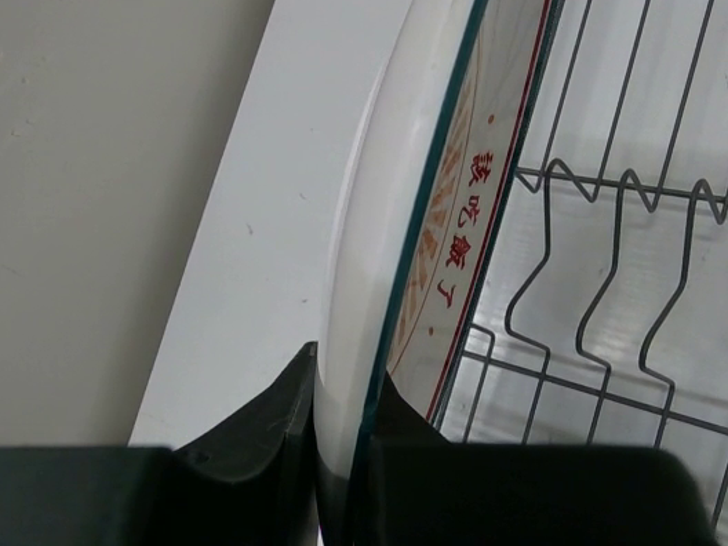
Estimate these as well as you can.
Calculate the distance from the point at 236,206 to the point at 101,408. Answer in inches. 7.5
the point at 519,225 or the point at 430,25 nearer to camera point at 430,25
What's the distance to the point at 236,206 from the camera position, in inches? 16.3
Checking: how far is the point at 692,11 from my camera right now, in inches? 12.2
At what distance from the camera does the point at 101,408 appear, in inches? 16.3
The point at 201,419 closer than 10in to the lens? No.
